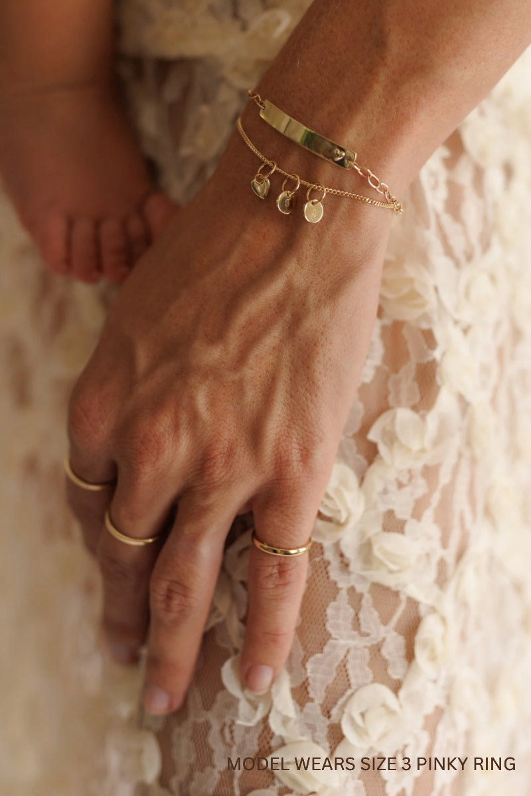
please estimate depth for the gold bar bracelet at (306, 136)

Seen from the camera, the gold bar bracelet at (306, 136) lies at a depth of 32 centimeters.

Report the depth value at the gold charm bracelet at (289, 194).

Relative to the camera, the gold charm bracelet at (289, 194) sits at a depth of 33 centimeters.

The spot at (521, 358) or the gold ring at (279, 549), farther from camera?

Measured from the camera, the farther of the spot at (521, 358) and the gold ring at (279, 549) is the spot at (521, 358).

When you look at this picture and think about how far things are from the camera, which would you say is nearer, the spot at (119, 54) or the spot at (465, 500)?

Comparing the spot at (119, 54) with the spot at (465, 500), the nearer to the camera is the spot at (465, 500).

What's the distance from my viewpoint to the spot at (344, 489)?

Looking through the camera, the spot at (344, 489) is about 34 centimeters away.

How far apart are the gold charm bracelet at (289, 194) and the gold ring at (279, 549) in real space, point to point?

From the gold charm bracelet at (289, 194) to the gold ring at (279, 549) it is 11 centimeters.

